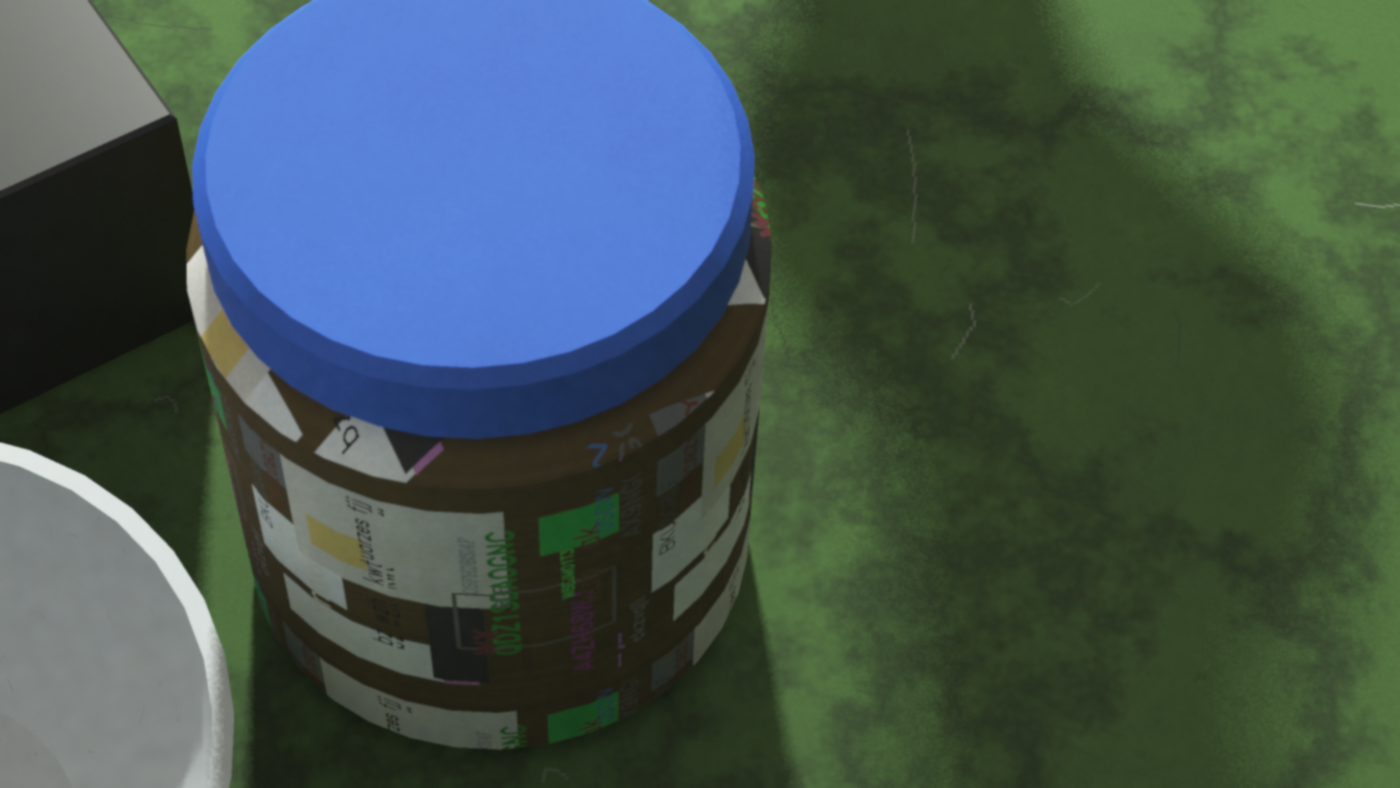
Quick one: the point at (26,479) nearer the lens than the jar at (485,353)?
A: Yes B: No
B
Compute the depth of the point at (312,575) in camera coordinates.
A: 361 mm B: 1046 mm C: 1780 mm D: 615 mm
A
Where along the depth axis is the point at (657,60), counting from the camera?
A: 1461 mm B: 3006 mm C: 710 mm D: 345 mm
D
